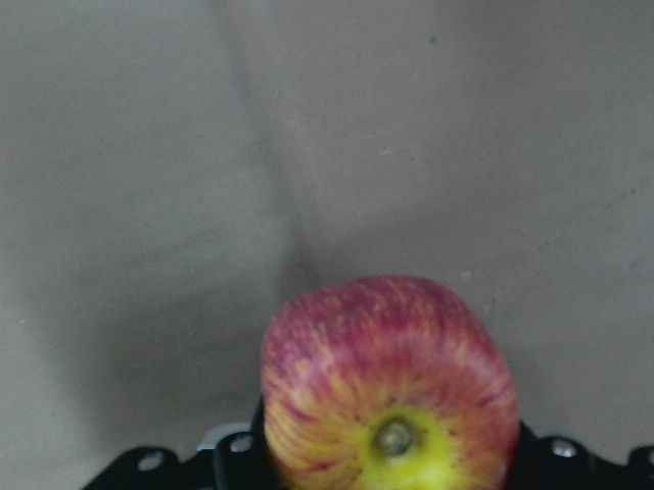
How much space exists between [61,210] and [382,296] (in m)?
0.109

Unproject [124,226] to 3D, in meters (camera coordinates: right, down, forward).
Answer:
(-0.067, -0.006, 0.153)

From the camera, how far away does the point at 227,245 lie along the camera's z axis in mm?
152

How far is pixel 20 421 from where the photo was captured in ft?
0.545

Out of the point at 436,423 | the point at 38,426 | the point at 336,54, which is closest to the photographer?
the point at 436,423

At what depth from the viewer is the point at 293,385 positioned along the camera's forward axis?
0.345 ft

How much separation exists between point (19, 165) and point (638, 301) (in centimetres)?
20.3

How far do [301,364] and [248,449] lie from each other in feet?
0.080

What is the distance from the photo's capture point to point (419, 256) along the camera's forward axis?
0.495 ft

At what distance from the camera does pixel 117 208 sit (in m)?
0.152

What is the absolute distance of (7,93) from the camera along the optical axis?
0.147m

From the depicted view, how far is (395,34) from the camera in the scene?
140 mm

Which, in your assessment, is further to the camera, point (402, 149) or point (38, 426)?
point (38, 426)

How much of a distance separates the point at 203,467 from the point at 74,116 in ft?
0.365

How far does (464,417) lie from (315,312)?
1.64 inches

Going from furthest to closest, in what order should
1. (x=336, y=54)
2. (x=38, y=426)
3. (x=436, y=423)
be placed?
1. (x=38, y=426)
2. (x=336, y=54)
3. (x=436, y=423)

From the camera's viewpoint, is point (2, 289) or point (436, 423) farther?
point (2, 289)

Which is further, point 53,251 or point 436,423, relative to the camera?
point 53,251

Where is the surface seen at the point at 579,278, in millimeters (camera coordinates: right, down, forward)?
(79, 11, 151)

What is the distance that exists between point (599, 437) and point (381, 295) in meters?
0.105

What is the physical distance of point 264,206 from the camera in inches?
5.88

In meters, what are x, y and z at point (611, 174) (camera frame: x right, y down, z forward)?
(0.086, -0.022, 0.145)

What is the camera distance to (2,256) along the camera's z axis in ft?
0.512
